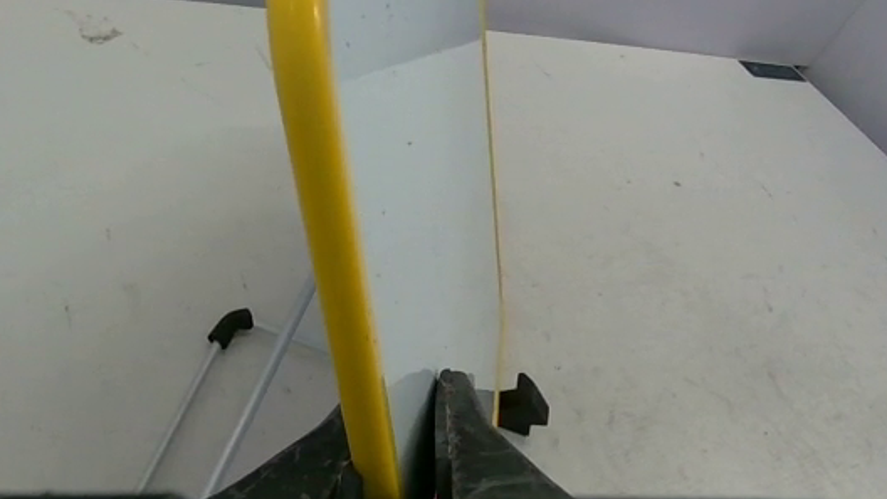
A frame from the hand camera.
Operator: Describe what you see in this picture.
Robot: Dark gripper fingers are at a pale panel with a yellow edge, above a whitish, lightly marked surface with thin metal rods and black plastic end pieces nearby.
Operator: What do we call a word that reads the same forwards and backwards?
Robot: It is called a palindrome.
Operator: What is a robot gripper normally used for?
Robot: Grasping and moving objects.
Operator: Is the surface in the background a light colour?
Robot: Yes, it is.
